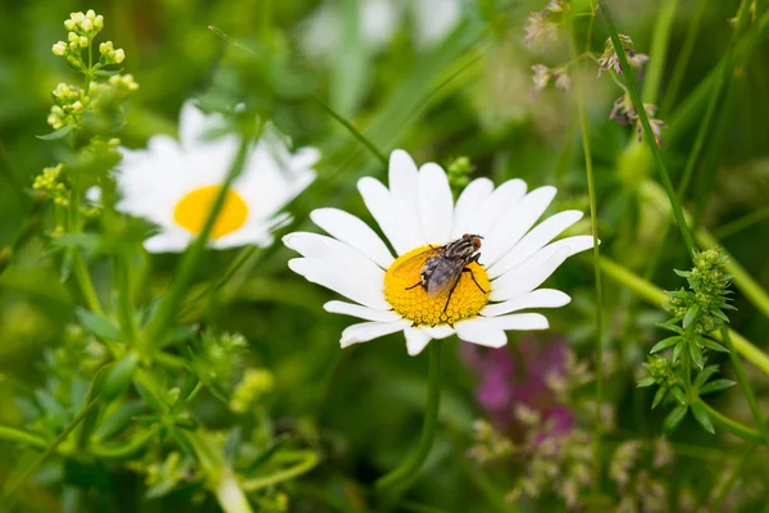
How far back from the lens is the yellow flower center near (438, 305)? About 0.165 m.
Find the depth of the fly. Depth: 0.165 m.
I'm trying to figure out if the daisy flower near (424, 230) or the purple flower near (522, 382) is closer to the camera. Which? I'd say the daisy flower.
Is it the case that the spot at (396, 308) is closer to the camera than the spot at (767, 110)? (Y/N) Y
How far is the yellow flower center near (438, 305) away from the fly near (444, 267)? Around 0.005 m.
